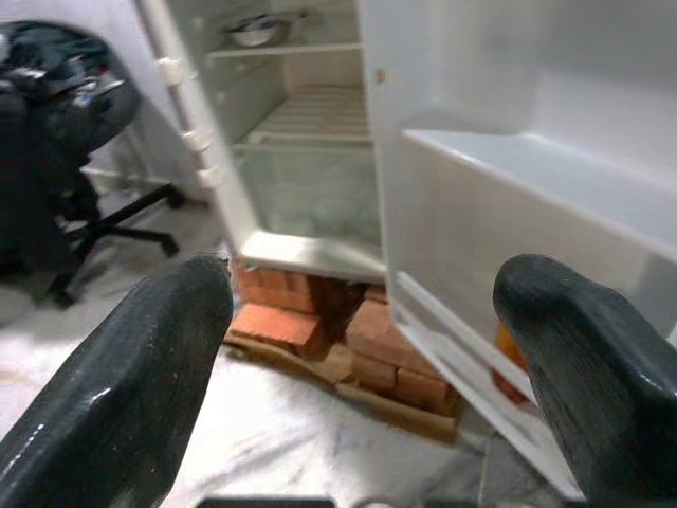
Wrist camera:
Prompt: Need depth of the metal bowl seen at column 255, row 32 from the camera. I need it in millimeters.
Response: 712mm

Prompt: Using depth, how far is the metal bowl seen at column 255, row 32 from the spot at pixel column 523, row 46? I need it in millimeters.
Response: 499mm

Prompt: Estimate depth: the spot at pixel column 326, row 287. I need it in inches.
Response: 40.2in

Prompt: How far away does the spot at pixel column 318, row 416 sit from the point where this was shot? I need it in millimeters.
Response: 892mm

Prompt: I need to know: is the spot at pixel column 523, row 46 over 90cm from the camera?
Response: no

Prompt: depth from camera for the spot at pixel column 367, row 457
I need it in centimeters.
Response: 81.9cm

